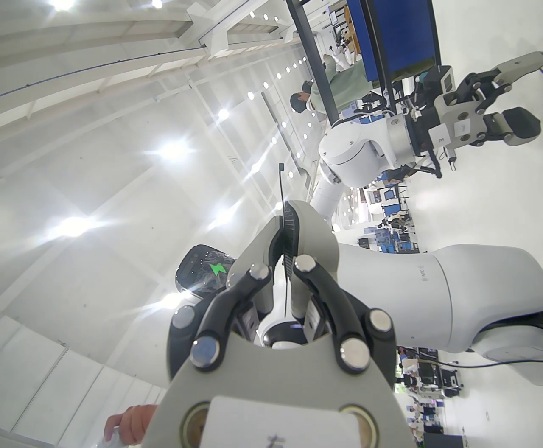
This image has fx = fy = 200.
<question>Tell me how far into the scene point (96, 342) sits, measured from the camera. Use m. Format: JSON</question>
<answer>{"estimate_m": 2.26}</answer>
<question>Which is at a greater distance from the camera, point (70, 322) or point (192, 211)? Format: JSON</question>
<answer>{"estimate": "point (192, 211)"}</answer>
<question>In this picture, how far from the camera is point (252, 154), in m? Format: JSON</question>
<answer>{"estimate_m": 4.91}</answer>
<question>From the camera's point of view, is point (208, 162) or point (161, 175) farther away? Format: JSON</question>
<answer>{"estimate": "point (208, 162)"}</answer>
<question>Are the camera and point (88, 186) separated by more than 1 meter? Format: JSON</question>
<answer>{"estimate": true}</answer>
